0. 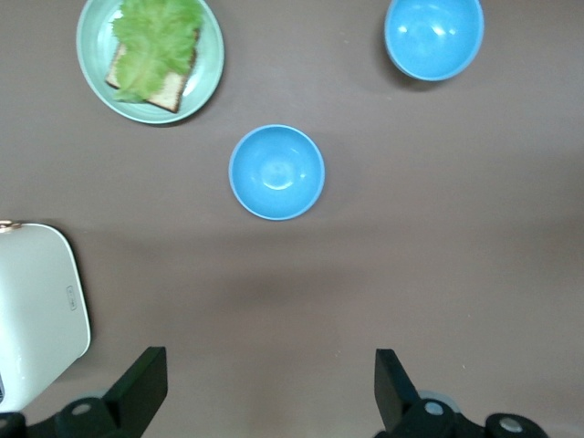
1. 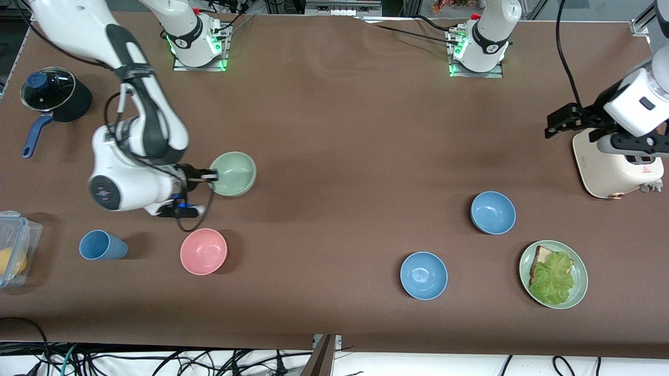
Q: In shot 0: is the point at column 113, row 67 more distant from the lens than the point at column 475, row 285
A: No.
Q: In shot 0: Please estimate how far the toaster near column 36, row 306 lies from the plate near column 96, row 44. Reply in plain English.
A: 0.369 meters
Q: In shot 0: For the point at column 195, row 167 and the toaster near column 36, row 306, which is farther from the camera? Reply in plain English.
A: The point at column 195, row 167 is further away.
